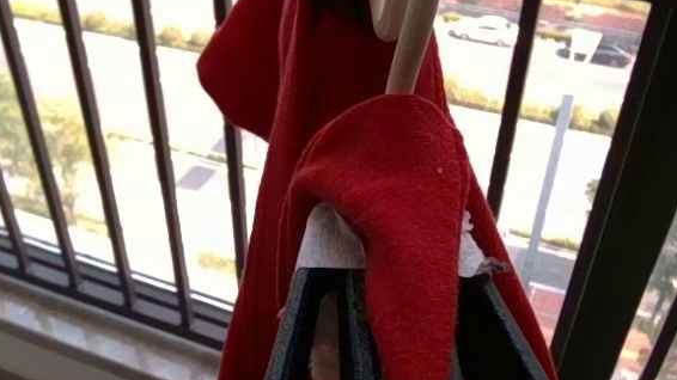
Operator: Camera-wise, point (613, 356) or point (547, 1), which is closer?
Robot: point (547, 1)
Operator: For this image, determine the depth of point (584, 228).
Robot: 1008 mm
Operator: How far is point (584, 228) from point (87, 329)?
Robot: 963 mm
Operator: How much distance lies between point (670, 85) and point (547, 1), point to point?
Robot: 160 mm
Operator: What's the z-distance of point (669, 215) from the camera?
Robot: 937 mm
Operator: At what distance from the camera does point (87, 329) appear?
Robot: 1481 mm
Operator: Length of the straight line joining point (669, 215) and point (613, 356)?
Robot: 253 mm
